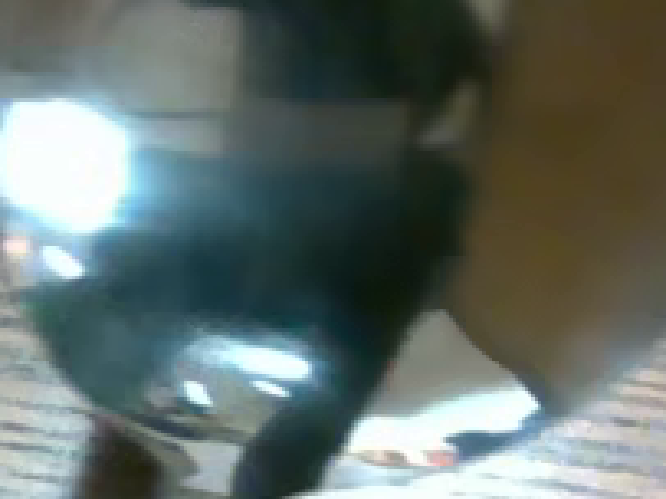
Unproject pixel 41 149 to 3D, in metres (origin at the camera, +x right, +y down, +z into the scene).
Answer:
(-0.018, -0.006, 0.065)

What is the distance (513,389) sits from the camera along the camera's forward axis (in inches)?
3.26

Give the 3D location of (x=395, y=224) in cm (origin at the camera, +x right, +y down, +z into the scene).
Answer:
(0.4, -0.2, 7.1)

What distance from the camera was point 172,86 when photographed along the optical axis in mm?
64

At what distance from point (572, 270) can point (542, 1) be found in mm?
21

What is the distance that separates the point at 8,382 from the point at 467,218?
3.6cm

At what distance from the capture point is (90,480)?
8.6cm

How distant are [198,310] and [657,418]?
4.2 cm

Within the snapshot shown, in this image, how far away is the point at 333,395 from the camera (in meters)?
0.076

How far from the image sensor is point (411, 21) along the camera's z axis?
65mm

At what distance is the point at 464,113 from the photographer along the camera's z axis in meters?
0.069

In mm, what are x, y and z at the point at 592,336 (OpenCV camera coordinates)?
(18, 6, 84)

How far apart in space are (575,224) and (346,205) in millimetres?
17

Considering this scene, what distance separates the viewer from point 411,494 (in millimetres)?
93

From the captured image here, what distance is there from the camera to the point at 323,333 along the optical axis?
73 mm

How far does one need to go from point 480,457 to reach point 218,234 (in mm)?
31

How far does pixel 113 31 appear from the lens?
0.203 ft
